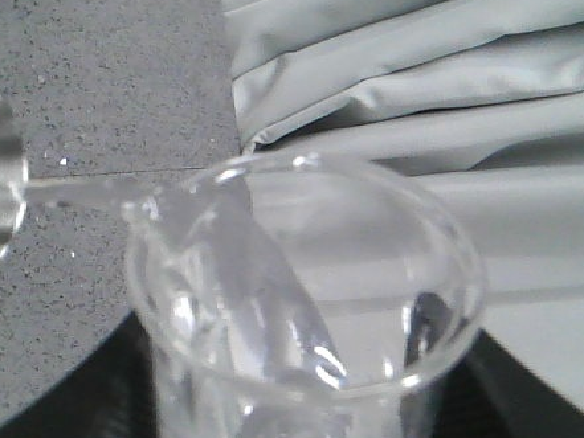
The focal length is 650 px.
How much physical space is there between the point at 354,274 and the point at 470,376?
5.5 centimetres

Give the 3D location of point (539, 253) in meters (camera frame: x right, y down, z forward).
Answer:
(0.207, 0.028, 0.544)

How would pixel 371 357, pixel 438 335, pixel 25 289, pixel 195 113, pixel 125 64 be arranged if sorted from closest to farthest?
pixel 438 335, pixel 371 357, pixel 25 289, pixel 125 64, pixel 195 113

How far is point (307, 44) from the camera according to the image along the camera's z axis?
0.59 meters

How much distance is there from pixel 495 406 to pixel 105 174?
0.39 metres

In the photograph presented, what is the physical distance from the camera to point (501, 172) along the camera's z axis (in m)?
0.52

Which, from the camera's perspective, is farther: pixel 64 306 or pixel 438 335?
pixel 64 306

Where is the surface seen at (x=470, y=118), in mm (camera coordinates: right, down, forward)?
(143, -80, 512)

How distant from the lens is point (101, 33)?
445 millimetres

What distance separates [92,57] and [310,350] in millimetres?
362

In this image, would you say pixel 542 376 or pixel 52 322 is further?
pixel 542 376

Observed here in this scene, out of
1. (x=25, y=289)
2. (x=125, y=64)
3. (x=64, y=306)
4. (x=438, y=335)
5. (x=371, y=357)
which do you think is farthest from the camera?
(x=125, y=64)

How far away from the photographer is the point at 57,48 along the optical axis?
40.6 centimetres

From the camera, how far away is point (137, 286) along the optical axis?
0.12 metres

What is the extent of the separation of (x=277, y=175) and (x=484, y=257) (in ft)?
1.49

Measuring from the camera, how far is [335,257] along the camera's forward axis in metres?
0.14

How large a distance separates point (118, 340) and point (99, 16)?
1.304 ft

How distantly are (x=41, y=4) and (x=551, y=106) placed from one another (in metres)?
0.37

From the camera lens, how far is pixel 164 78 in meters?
0.51

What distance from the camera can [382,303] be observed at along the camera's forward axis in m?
0.14

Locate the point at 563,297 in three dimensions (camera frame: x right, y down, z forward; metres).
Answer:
(0.232, 0.066, 0.561)

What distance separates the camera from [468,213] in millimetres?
534

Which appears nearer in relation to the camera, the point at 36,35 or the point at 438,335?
the point at 438,335
